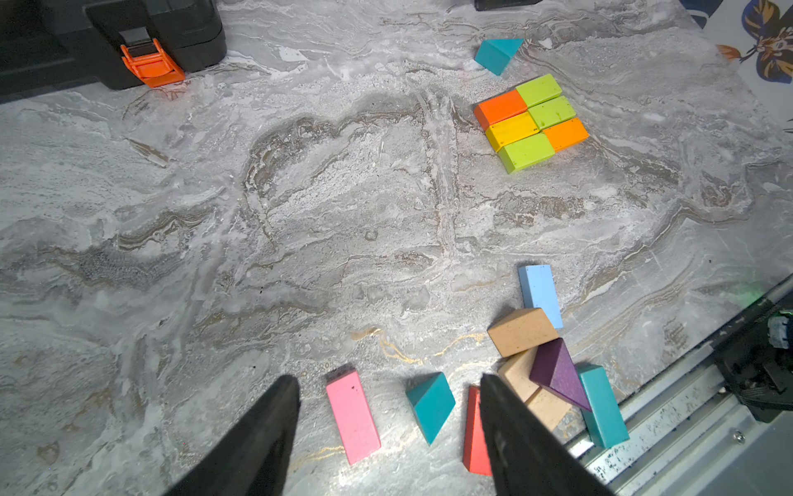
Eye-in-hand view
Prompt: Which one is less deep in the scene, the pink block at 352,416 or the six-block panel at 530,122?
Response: The pink block.

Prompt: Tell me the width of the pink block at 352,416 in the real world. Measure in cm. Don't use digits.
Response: Three centimetres.

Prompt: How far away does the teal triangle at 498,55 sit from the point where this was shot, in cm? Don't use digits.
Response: Thirty-five centimetres.

